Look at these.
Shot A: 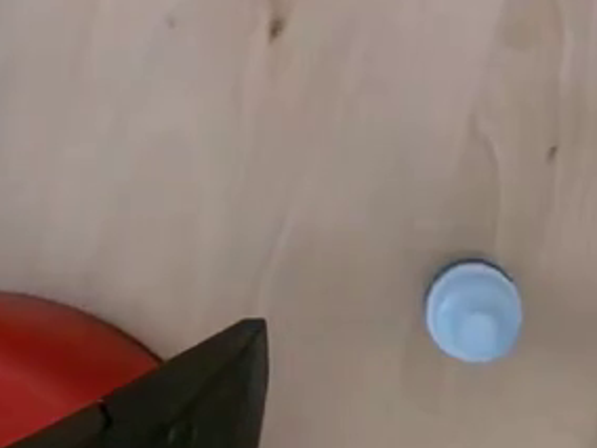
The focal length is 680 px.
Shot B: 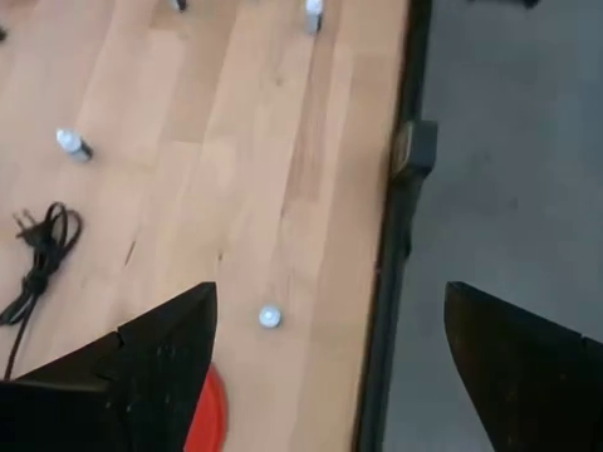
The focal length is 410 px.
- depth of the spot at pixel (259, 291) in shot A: 16.2 cm.
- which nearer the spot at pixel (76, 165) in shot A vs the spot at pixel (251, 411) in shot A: The spot at pixel (251, 411) in shot A.
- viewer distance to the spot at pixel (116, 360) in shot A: 15.7 cm.
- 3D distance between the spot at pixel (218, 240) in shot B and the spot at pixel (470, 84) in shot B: 113.4 cm.
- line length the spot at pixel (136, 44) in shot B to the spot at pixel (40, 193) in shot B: 19.9 cm.
